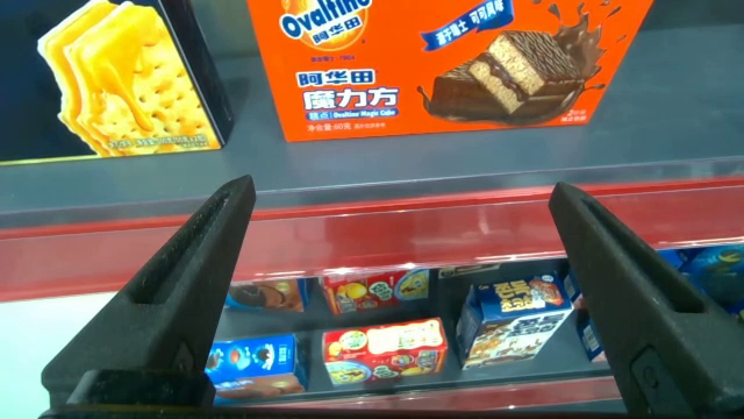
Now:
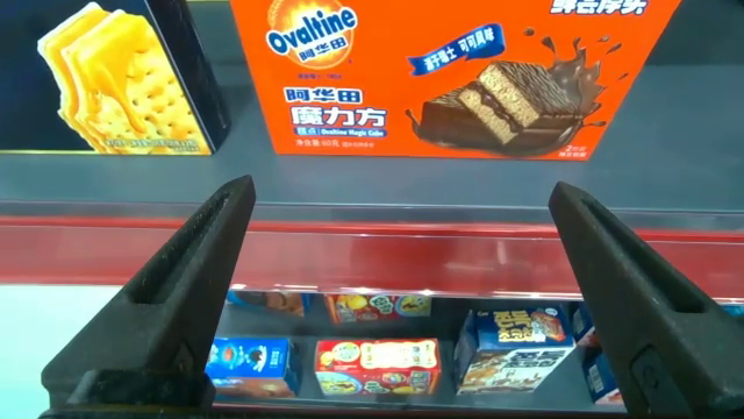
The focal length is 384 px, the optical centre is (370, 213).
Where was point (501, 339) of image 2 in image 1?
[504, 309]
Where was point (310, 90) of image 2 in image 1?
[323, 73]
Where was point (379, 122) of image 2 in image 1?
[391, 101]
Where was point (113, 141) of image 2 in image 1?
[117, 142]
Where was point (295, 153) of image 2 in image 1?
[307, 139]
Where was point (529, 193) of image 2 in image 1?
[532, 159]
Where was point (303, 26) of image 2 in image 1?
[318, 7]
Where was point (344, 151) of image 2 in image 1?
[356, 134]
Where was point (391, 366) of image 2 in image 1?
[399, 348]
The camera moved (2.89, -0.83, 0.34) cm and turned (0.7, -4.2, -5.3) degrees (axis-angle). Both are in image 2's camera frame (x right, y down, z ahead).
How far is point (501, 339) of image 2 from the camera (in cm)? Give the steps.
Same point in image 1: (504, 309)
Lens distortion: small
Corrected for the turn = (504, 309) rotated by (-0.7, 4.2, 5.3) degrees = (527, 330)
Disparity in x = 527 - 501 = 26 px
Pixels from centre = 527 - 370 = 157 px
Depth = (focal length * move right - pixels from centre * move ahead) / disparity = (384 * 2.89 - 157 * 0.34) / 26 = (1109.76 - 53.38) / 26 = 1056.38 / 26 = 40.6 cm
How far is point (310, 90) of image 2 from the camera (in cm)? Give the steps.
Same point in image 1: (323, 73)
Lens distortion: small
Corrected for the turn = (323, 73) rotated by (-0.7, 4.2, 5.3) degrees = (364, 77)
Disparity in x = 364 - 310 = 54 px
Pixels from centre = 364 - 370 = -6 px
Depth = (focal length * move right - pixels from centre * move ahead) / disparity = (384 * 2.89 - (-6) * 0.34) / 54 = (1109.76 - (-2.04)) / 54 = 1111.8 / 54 = 20.6 cm
